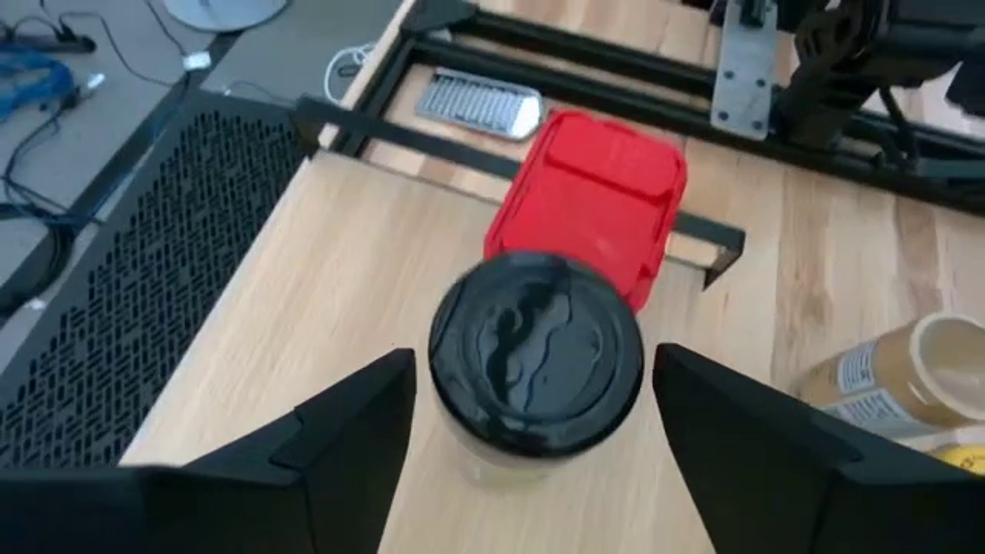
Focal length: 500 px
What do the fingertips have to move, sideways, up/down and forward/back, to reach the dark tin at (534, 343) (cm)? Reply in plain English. It's 0.2 centimetres to the left, 0.9 centimetres up and 0.6 centimetres back.
